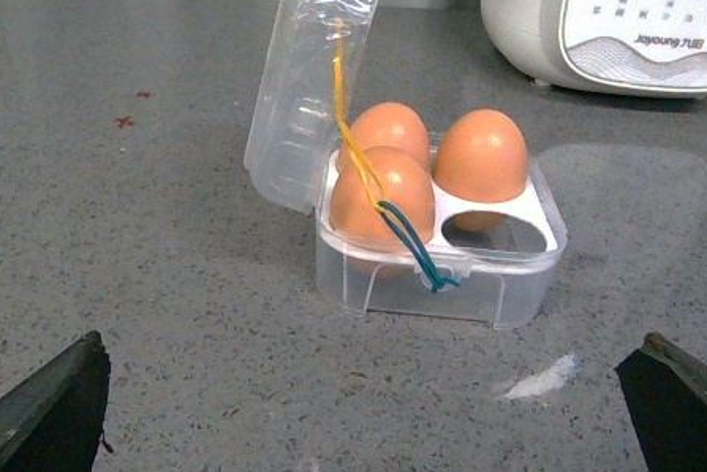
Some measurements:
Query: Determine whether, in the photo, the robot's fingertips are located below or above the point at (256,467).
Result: In the photo, the robot's fingertips are above the point at (256,467).
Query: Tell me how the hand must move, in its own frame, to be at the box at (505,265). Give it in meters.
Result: It's 0.065 meters to the right, 0.063 meters down and 0.121 meters forward.
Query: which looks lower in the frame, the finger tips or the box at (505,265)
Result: The finger tips are lower in the frame.
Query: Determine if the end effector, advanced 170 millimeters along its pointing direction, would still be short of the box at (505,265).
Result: no
